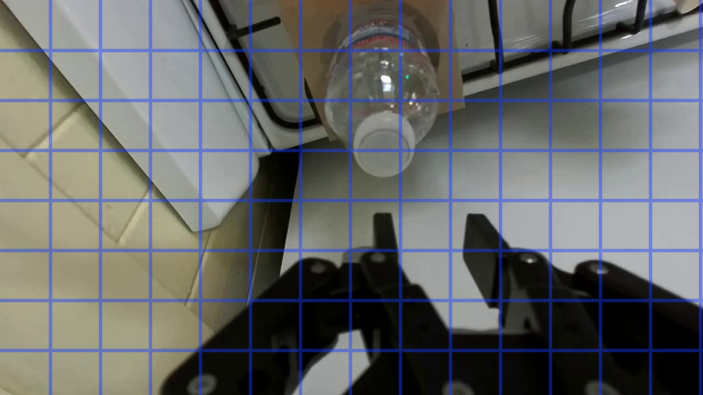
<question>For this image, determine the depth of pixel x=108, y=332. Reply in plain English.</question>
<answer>The range from the camera to pixel x=108, y=332 is 25.3 centimeters.</answer>
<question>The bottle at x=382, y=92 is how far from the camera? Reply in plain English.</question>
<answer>The depth of the bottle at x=382, y=92 is 20.8 centimeters.</answer>
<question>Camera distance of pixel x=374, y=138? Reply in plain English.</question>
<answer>The camera sees pixel x=374, y=138 at a depth of 19.5 centimeters.</answer>
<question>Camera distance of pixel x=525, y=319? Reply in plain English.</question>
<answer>The z-distance from the camera to pixel x=525, y=319 is 10.0 centimeters.</answer>
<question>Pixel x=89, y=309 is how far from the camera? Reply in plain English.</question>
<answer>Pixel x=89, y=309 has a depth from the camera of 24.5 centimeters.</answer>
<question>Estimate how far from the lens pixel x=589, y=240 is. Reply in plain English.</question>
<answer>The z-distance from the camera to pixel x=589, y=240 is 32.7 centimeters.</answer>
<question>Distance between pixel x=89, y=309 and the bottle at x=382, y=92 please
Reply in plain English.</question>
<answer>From pixel x=89, y=309 to the bottle at x=382, y=92 it is 21.7 centimeters.</answer>
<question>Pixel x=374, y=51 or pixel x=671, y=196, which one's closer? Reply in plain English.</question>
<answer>Looking at pixel x=671, y=196 and pixel x=374, y=51, the camera sits closer to pixel x=374, y=51.</answer>
